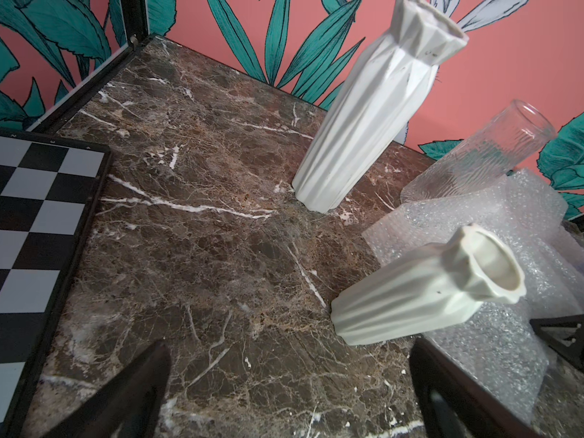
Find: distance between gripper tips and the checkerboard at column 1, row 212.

Approximately 28.2 cm

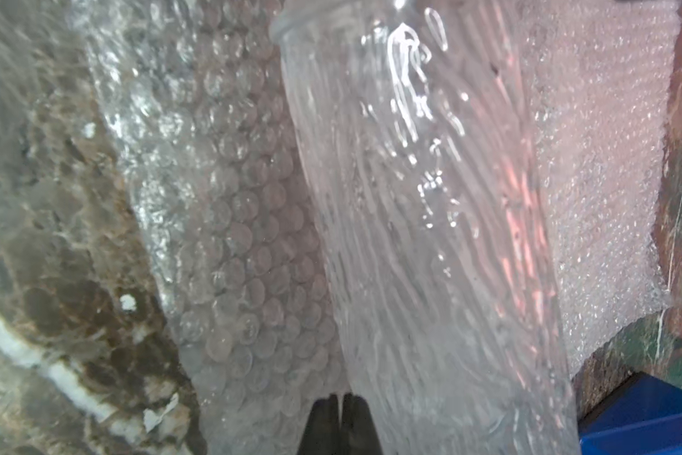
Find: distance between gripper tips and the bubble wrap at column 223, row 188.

Approximately 7.4 cm

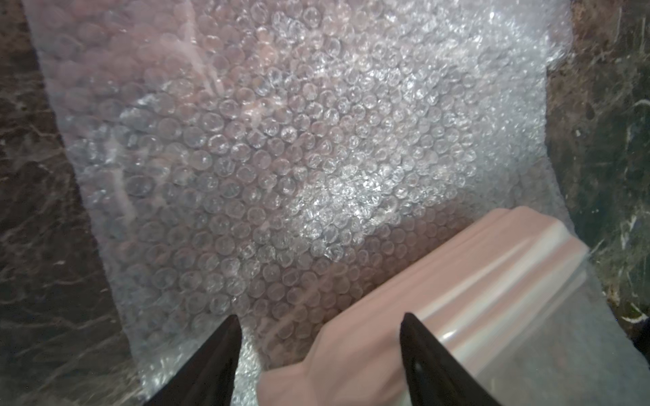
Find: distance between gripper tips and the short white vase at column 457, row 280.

Approximately 7.1 cm

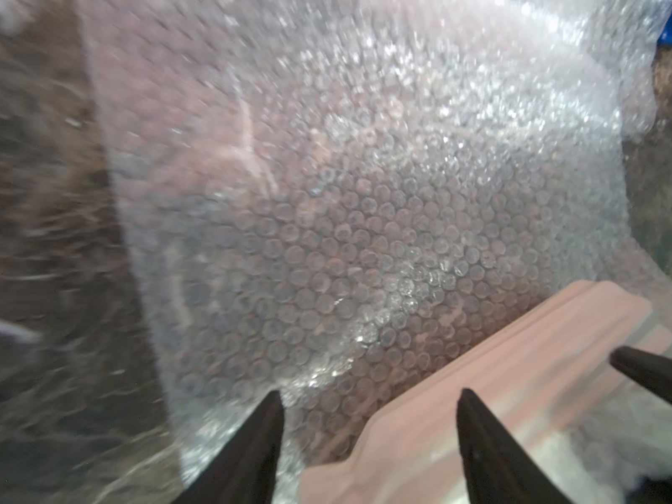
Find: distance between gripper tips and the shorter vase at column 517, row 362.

Approximately 7.5 cm

